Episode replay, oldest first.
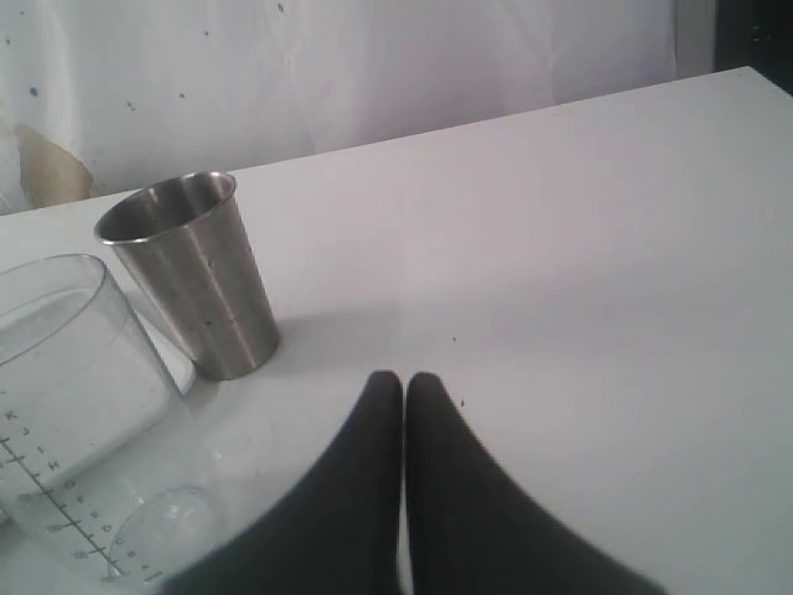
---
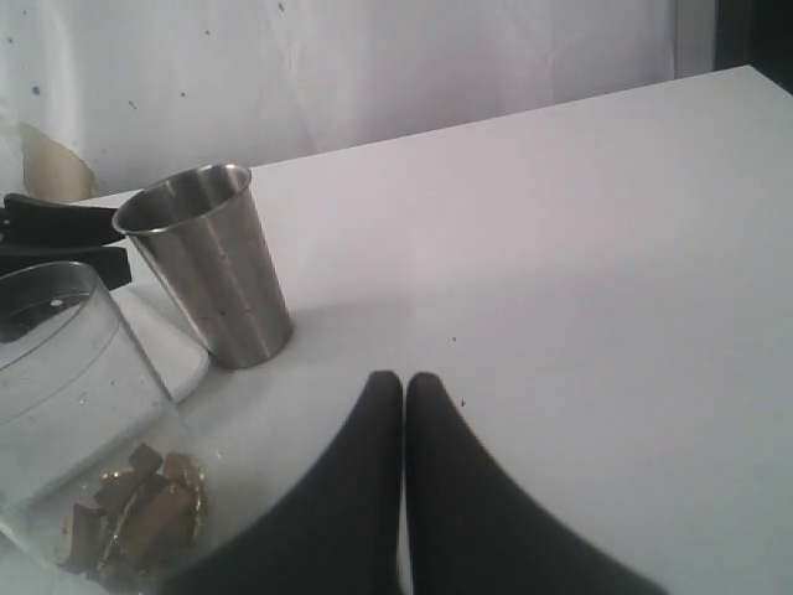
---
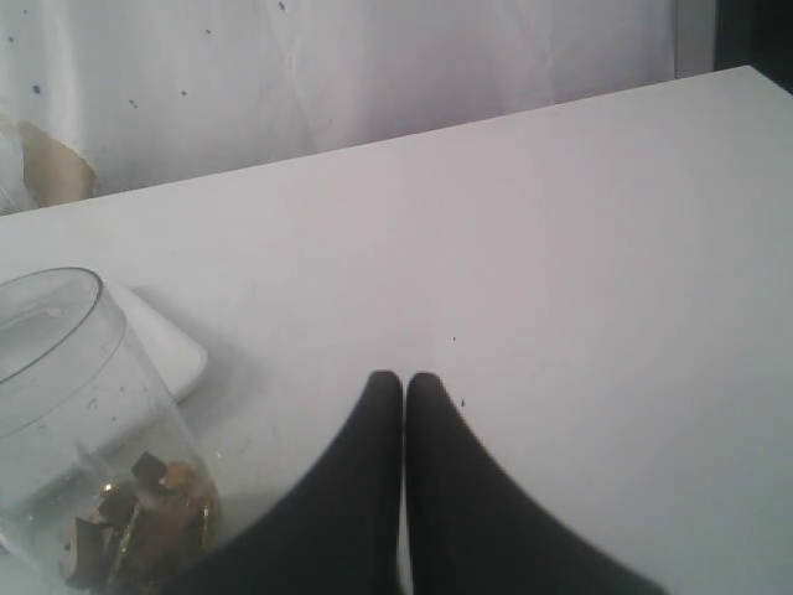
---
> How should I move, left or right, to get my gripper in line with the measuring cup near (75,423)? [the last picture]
left
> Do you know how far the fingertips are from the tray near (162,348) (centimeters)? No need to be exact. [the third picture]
43
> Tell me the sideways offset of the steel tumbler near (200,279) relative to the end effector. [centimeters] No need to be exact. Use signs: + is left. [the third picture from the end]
13
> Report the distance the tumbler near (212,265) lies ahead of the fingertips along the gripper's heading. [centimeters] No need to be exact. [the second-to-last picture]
28
